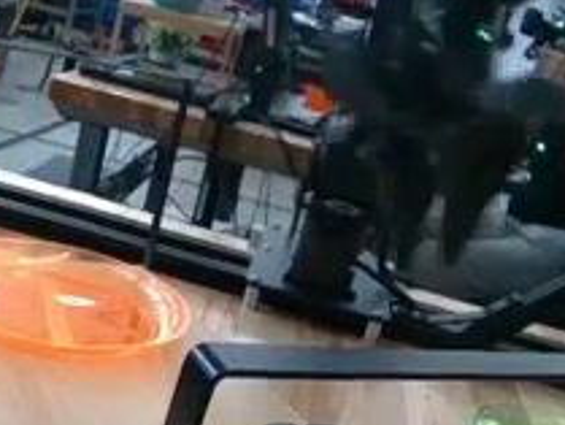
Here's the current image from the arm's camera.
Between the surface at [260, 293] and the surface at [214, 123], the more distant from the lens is the surface at [214, 123].
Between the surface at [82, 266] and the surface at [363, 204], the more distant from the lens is the surface at [363, 204].
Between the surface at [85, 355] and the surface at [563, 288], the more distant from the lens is the surface at [563, 288].
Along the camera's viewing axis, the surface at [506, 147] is 51.2 centimetres out.
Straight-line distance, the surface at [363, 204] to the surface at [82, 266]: 26.6 centimetres.
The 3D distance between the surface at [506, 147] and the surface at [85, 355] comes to 26.3 centimetres.
